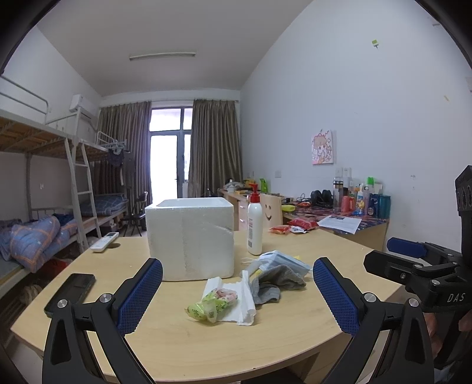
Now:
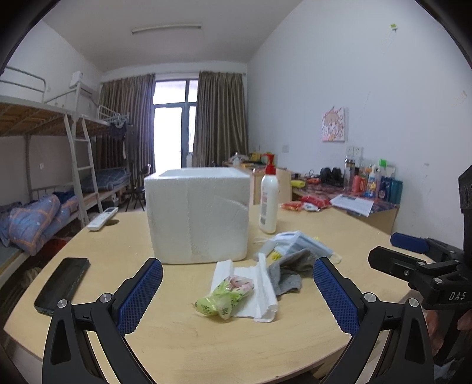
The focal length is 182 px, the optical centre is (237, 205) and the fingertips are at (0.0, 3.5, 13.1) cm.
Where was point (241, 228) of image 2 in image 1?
[228, 249]
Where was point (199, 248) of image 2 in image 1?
[192, 266]
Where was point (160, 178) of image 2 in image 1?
[157, 208]
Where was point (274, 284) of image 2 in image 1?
[253, 294]
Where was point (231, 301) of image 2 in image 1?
[216, 306]
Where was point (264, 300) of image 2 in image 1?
[245, 307]
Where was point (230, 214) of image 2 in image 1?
[218, 237]
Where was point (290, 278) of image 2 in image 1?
[269, 290]
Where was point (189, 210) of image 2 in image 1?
[182, 234]
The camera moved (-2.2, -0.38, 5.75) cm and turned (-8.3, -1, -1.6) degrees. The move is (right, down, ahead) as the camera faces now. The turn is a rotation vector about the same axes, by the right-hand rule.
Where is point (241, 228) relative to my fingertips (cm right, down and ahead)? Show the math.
Match in image 1: (228, 249)
Lens distortion: too large to triangulate
Depth ≈ 31.9 cm
Right of the camera = (x - centre x) × depth / focal length = (241 - 237) × 31.9 / 182 = 0.7 cm
Down from the camera = (y - centre y) × depth / focal length = (228 - 205) × 31.9 / 182 = 4.0 cm
Offset = (right, down, depth) - fingertips = (0.7, 4.0, 31.9) - (0.0, 3.5, 13.1) = (0.7, 0.5, 18.8) cm
Would the fingertips close on that exact spot? no
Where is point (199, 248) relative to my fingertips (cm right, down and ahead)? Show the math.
Match in image 1: (192, 266)
Lens distortion: too large to triangulate
Depth ≈ 31.3 cm
Right of the camera ≈ -6.7 cm
Down from the camera ≈ 7.6 cm
Offset = (right, down, depth) - fingertips = (-6.7, 7.6, 31.3) - (0.0, 3.5, 13.1) = (-6.7, 4.1, 18.2) cm
Would the fingertips close on that exact spot? no
